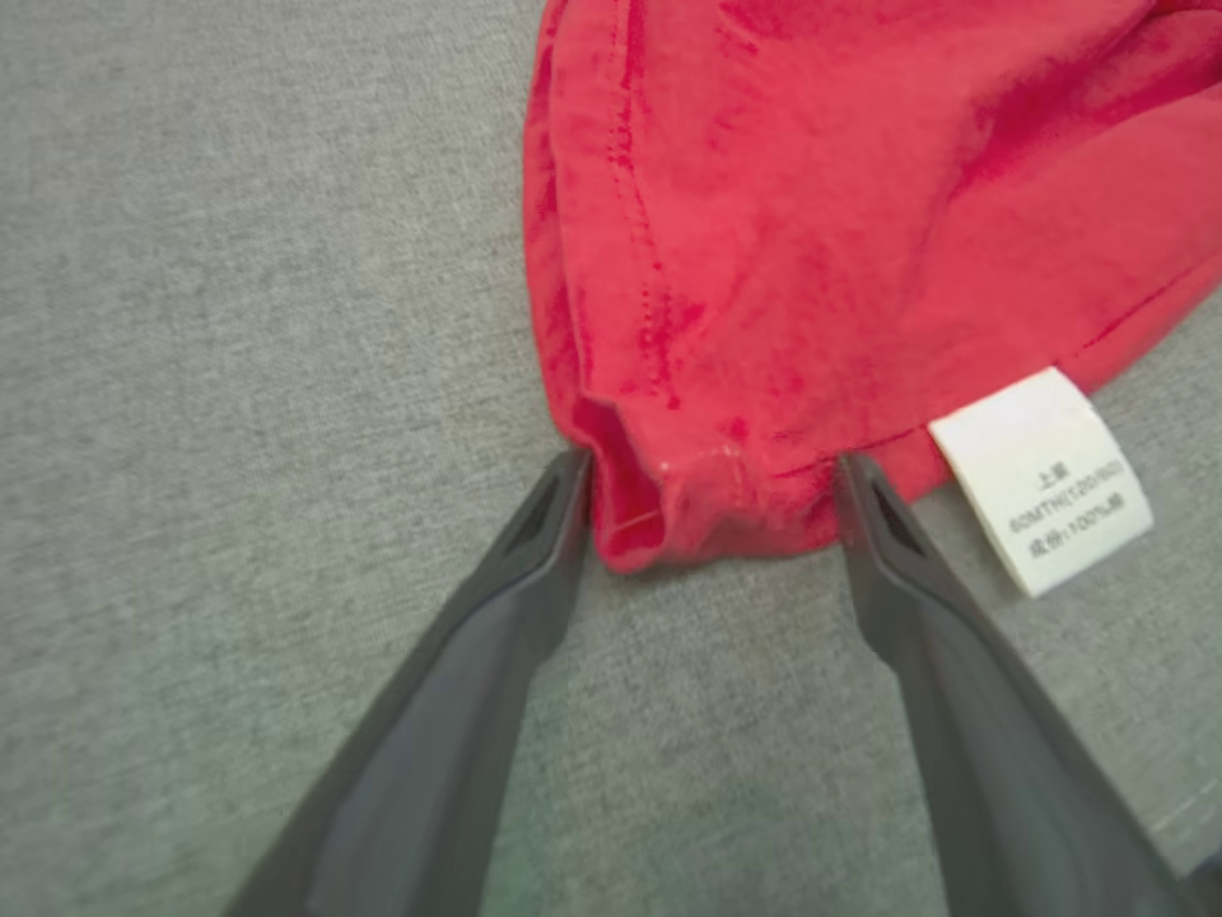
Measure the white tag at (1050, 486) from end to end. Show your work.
Real span ≈ 3.1 cm
Opposite edges: (998, 392), (1094, 563)
Apparent span = √((1094 - 998)² + (563 - 392)²) = 196 px
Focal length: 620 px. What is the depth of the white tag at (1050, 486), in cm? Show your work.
Depth = focal length · real span / apparent span = 620 · 3.1 / 196 = 9.8 cm
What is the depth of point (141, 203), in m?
0.108
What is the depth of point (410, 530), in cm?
9.2
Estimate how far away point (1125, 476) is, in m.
0.099
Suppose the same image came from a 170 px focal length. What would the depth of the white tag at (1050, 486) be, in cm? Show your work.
Depth = focal length · real span / apparent span = 170 · 3.1 / 196 = 2.7 cm
